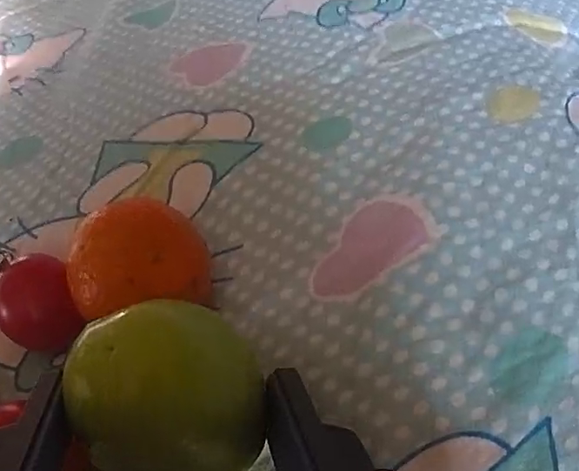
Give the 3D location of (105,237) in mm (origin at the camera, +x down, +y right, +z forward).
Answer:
(0, -50, 141)

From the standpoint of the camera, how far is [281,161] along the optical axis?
0.178 m

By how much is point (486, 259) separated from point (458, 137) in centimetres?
4.6

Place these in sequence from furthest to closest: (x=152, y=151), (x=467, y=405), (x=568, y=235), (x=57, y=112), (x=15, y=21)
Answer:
(x=15, y=21), (x=57, y=112), (x=152, y=151), (x=568, y=235), (x=467, y=405)

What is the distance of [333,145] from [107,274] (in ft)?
0.280

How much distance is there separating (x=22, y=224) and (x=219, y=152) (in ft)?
0.263

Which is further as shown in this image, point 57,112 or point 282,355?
point 57,112

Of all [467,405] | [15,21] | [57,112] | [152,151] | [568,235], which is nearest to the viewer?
[467,405]

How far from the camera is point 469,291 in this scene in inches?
5.23

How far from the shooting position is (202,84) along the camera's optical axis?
0.695 ft

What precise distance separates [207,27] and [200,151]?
0.084m

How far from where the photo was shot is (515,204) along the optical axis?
0.480 feet

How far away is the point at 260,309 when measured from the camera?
0.479 feet

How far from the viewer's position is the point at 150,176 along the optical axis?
0.615 feet

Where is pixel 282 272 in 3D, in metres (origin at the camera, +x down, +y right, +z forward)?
(0.010, -0.002, 0.152)

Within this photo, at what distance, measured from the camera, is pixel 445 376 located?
0.396 feet

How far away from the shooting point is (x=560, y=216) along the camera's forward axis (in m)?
0.140

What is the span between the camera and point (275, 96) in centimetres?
19.9

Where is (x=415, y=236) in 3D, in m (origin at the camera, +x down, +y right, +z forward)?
(0.000, 0.036, 0.147)

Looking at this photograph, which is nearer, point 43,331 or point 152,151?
point 43,331

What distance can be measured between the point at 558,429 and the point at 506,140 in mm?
91

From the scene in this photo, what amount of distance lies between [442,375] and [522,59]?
5.14 inches
